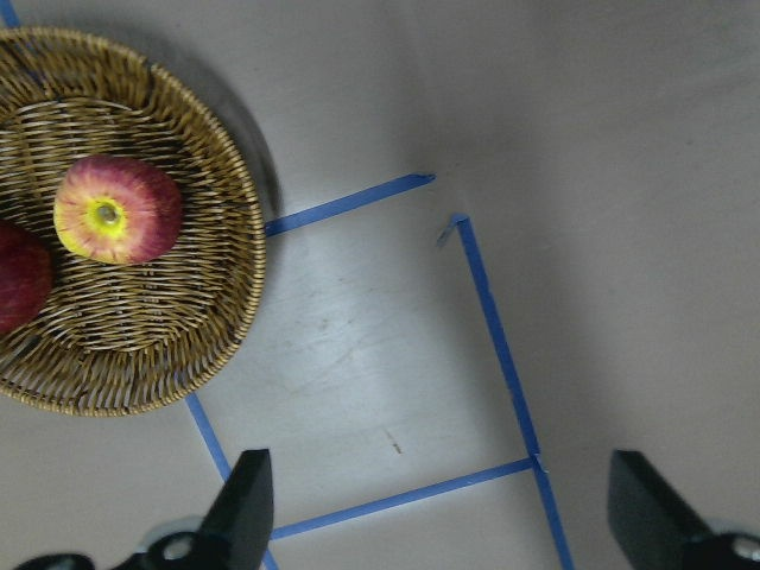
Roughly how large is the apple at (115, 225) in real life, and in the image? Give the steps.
Physical size ≈ 6.0 cm
Edges: (111, 262), (124, 158)
Size in pixels = √((124 - 111)² + (262 - 158)²) = 105 px
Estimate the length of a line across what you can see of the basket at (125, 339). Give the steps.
Physical size ≈ 23.2 cm
Edges: (132, 413), (133, 51)
Size in pixels = √((133 - 132)² + (413 - 51)²) = 362 px
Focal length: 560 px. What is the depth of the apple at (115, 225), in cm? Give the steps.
Distance = focal length × physical size / size in pixels = 560 × 6.0 / 105 = 32.0 cm
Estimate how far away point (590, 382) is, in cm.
41.2
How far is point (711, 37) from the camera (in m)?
0.346
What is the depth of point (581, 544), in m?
0.452
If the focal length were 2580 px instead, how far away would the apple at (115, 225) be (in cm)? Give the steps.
Distance = focal length × physical size / size in pixels = 2580 × 6.0 / 105 = 147.4 cm
